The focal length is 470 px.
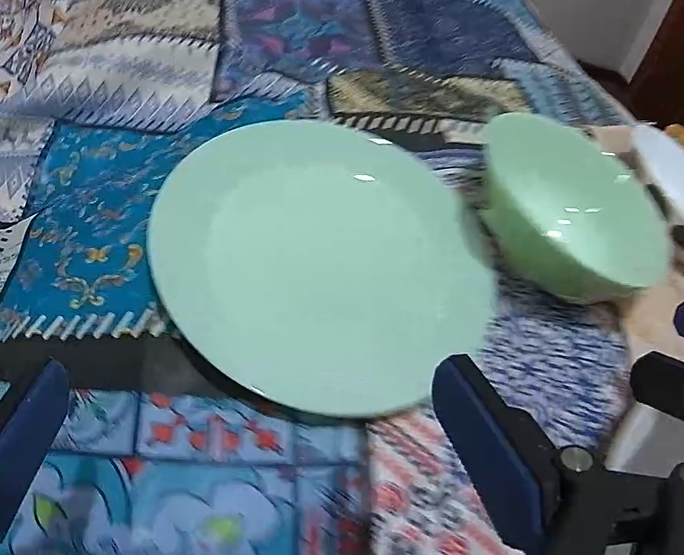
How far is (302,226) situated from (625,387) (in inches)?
7.82

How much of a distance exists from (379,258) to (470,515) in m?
0.133

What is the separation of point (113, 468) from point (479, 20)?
0.590 m

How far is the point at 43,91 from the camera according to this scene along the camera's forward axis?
1.014 feet

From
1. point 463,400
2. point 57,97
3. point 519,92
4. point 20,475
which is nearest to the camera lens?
point 20,475

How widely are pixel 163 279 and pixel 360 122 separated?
17.8 centimetres

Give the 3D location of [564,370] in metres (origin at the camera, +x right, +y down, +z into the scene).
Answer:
(0.113, 0.048, 0.216)

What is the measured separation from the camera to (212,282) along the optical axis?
0.664 feet

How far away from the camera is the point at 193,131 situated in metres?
0.330

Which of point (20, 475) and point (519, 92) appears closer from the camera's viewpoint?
point (20, 475)

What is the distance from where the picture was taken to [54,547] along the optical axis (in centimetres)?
13.1

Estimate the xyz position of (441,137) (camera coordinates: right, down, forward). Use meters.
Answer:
(0.069, -0.092, 0.301)

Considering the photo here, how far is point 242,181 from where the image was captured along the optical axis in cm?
23.9

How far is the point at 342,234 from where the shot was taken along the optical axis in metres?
0.244

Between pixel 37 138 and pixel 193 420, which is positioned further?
pixel 37 138

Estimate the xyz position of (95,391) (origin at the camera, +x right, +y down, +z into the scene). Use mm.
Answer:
(-99, 50, 171)

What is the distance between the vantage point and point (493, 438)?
0.087 m

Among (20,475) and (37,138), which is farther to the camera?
(37,138)

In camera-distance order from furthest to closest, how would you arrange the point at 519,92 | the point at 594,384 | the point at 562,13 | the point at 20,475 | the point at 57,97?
1. the point at 562,13
2. the point at 519,92
3. the point at 57,97
4. the point at 594,384
5. the point at 20,475

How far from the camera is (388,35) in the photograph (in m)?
0.496

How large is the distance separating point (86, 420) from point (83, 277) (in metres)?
0.075

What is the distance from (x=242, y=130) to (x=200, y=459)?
172 millimetres

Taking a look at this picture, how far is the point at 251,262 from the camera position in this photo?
0.219 m
